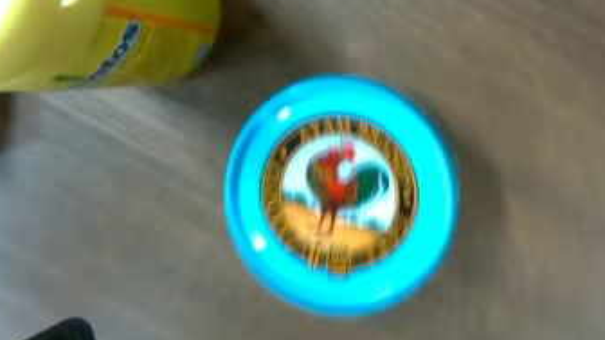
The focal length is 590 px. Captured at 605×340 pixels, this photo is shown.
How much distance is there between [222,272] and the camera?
23.0 centimetres

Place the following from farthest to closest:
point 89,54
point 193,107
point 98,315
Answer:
1. point 98,315
2. point 193,107
3. point 89,54

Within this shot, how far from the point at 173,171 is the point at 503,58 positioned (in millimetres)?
128

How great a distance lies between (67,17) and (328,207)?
0.09 meters

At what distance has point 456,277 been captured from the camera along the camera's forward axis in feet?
0.68

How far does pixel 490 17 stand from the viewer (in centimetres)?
18.9

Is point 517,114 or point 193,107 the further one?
point 193,107

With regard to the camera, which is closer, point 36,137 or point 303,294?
point 303,294

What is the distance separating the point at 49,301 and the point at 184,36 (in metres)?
0.13

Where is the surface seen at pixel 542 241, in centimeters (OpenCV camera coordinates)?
(8.4, 2.5, 19.6)

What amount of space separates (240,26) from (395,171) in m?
0.08

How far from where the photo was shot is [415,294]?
0.693 ft

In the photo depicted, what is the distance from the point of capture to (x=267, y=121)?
0.18 m

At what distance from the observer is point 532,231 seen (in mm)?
196

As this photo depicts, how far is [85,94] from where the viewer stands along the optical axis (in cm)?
23.4

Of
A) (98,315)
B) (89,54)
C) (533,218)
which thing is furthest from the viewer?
(98,315)

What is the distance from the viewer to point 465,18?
0.19m

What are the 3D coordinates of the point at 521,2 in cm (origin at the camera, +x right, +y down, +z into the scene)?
(7.3, -5.6, 18.6)

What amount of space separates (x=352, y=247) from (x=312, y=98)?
0.05m

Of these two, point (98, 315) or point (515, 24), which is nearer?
point (515, 24)

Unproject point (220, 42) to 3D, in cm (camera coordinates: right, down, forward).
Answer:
(-2.9, -4.7, 21.7)

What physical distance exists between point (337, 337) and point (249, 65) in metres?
0.11

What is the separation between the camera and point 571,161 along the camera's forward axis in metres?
0.19
